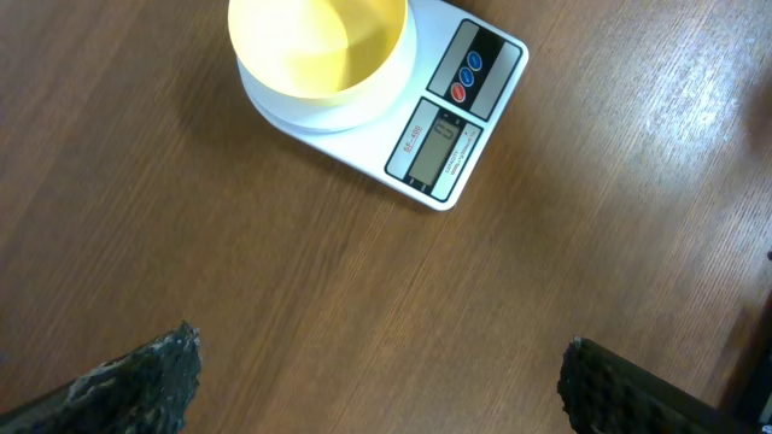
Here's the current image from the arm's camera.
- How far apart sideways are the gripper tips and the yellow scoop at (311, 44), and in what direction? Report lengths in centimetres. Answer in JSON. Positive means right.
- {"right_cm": -5.7}
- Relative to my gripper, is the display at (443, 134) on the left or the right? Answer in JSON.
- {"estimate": "right"}
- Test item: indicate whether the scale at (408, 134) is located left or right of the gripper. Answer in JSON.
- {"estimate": "right"}
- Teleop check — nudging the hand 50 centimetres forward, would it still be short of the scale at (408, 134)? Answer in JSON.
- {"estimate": false}
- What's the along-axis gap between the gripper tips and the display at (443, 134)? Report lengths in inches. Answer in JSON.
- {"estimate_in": 9.3}
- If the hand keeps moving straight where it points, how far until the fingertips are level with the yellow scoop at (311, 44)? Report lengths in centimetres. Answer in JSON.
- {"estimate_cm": 25.5}
